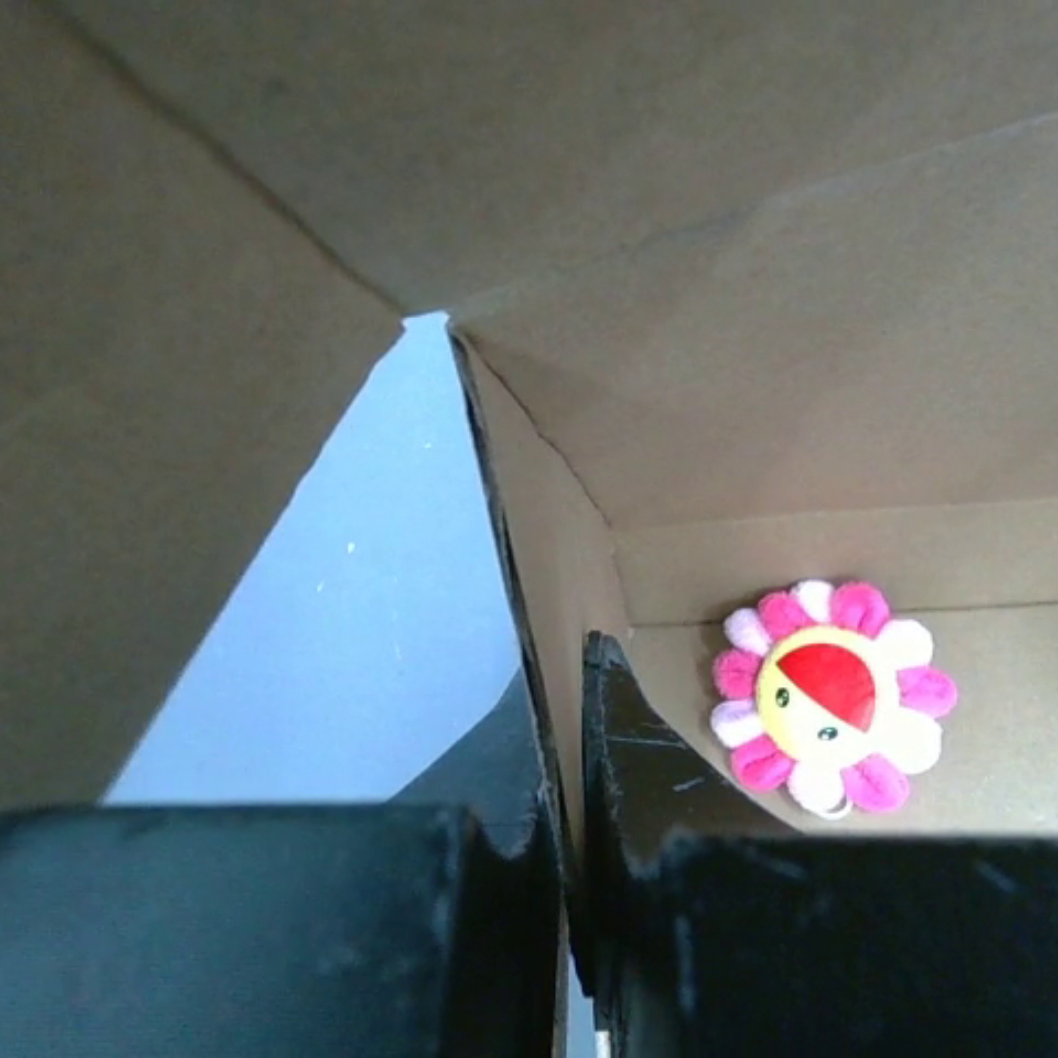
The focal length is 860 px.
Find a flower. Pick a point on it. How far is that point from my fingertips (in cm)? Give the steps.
Where the fingertips would meet: at (578, 641), depth: about 14.9 cm
Flower: at (829, 710), depth: about 24.0 cm
Forward = object depth - fingertip depth = 24.0 - 14.9 = 9.1 cm
Right of the fingertips: about 7.1 cm
Down from the fingertips: about 3.1 cm
Distance = sqrt(forward^2 + right^2 + down^2) = sqrt(9.1^2 + 7.1^2 + 3.1^2) = 12.0 cm
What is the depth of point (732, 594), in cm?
26.3
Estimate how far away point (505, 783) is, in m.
0.080
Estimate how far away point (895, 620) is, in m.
0.255
